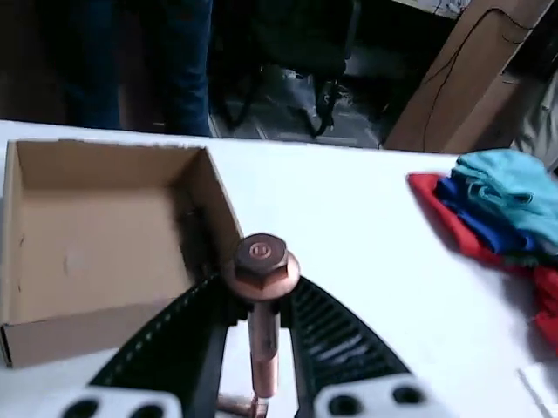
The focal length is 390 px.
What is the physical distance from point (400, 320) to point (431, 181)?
0.835 ft

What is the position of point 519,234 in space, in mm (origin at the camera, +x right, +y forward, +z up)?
(270, 445, -29)

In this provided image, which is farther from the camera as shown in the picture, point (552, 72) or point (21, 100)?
point (552, 72)

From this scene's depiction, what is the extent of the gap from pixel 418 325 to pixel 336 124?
1989 mm

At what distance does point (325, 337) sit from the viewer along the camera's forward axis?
97 mm

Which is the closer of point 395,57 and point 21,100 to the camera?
point 21,100

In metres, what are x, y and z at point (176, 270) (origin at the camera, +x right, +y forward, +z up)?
(-0.084, 0.322, -0.050)

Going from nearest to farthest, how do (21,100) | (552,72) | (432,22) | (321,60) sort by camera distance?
(21,100), (321,60), (552,72), (432,22)

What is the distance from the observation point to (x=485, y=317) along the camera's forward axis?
40.3 cm

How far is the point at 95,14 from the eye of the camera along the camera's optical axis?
2.355ft

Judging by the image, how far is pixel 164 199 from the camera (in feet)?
1.223

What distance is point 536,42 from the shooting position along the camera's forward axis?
1.564 m

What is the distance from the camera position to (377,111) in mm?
2558

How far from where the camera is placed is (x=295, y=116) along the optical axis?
7.038 ft

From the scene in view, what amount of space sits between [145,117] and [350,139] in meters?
1.274

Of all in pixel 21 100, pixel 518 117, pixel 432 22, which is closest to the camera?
pixel 21 100

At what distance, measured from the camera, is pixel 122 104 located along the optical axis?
3.786 ft

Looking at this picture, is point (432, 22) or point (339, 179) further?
point (432, 22)

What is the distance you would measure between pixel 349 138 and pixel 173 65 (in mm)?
1442

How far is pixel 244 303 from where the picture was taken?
0.388 feet

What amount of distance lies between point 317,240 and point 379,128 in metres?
2.142

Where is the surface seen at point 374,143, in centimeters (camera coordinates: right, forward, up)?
(54.3, 224.2, 37.7)

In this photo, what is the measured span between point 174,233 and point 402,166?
35.8cm
